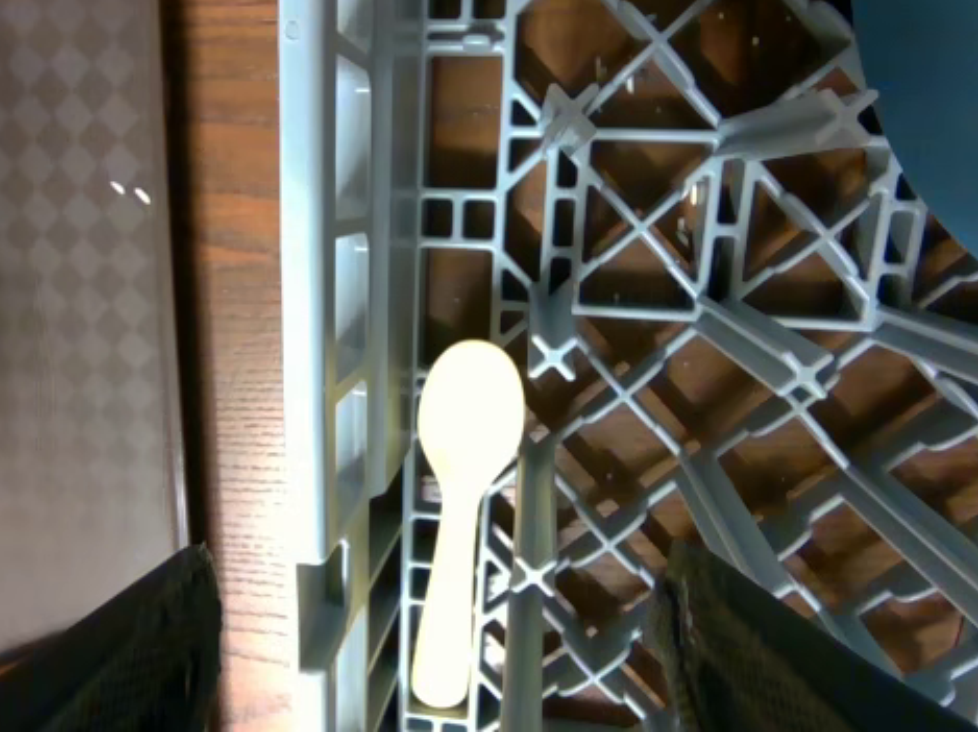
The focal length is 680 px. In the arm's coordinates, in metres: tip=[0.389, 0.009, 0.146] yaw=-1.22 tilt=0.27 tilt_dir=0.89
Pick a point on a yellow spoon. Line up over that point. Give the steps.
Yellow spoon: pixel (472, 407)
Spot straight below the gripper: (482, 396)
Gap right in the image ≈ -0.004 m
Gap up in the image ≈ -0.004 m
Image right, in the arm's axes = (cos(yaw), sin(yaw)) = (cos(-1.22), sin(-1.22)) = (0.344, -0.939)
Image up, in the arm's axes = (-sin(yaw), cos(yaw)) = (0.939, 0.344)
Move = gap right * image right + gap up * image up = -0.004 * (0.344, -0.939) + (-0.004) * (0.939, 0.344) = (-0.005, 0.002) m
New position = tip + move = (0.389, 0.009) + (-0.005, 0.002) = (0.384, 0.011) m
Length of the move = sqrt((-0.005)^2 + 0.002^2) = 0.005 m
Lined up to begin with (within 0.02 m)? 0.005 < 0.02, so yes
